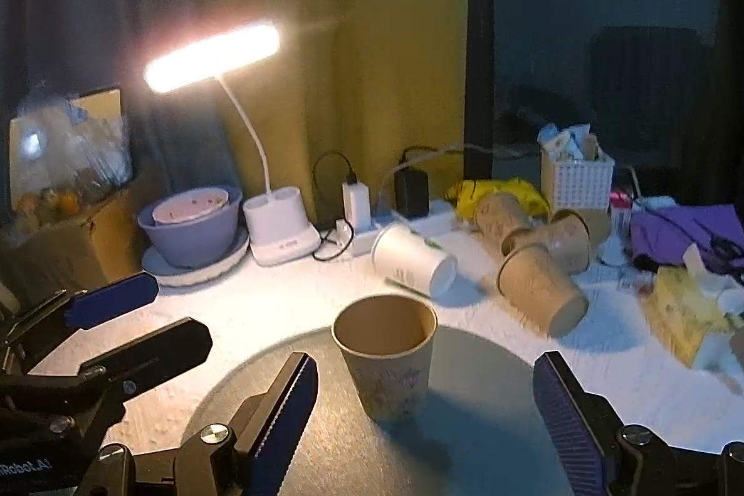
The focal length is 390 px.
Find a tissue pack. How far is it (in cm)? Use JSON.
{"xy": [684, 315], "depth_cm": 31.5}
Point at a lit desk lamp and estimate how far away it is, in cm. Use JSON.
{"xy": [280, 227], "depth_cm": 53.8}
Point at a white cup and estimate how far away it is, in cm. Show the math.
Location: (415, 262)
Endpoints: (375, 240), (451, 283)
Size in pixels = √((451 - 375)² + (283 - 240)²) = 87 px
Real size ≈ 10.0 cm
Depth = focal length × real size / size in pixels = 390 × 10.0 / 87 = 44.8 cm
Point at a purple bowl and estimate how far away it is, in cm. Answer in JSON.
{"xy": [194, 227], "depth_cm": 43.0}
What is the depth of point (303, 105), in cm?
49.3
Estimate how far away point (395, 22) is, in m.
0.446
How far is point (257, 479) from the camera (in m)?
0.067
